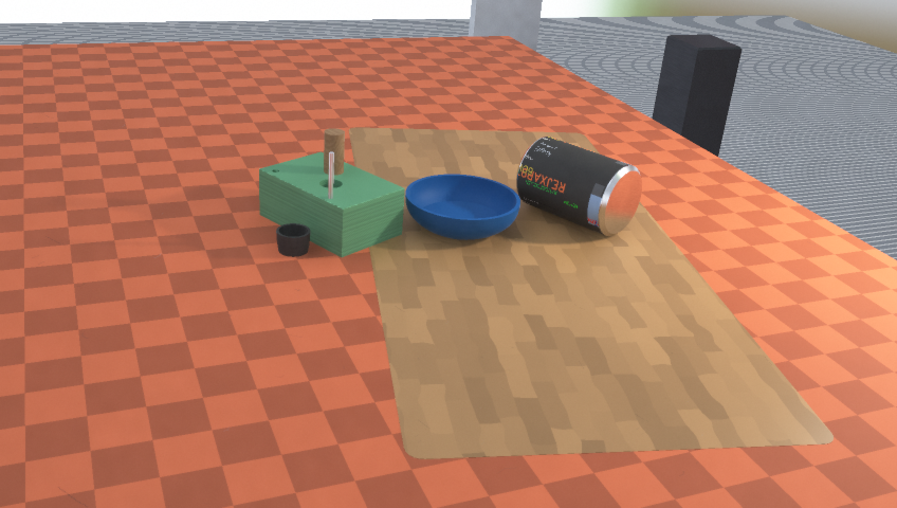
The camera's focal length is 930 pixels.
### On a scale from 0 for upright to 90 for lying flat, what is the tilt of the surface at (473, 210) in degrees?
90 deg.

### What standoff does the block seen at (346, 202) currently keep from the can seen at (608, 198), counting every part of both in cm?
14 cm.

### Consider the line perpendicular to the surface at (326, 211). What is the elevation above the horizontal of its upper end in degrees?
0 deg.

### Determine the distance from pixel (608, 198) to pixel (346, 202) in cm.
25 cm.

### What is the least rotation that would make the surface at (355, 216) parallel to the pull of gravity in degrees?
0 deg.

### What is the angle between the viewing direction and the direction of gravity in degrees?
64 deg.

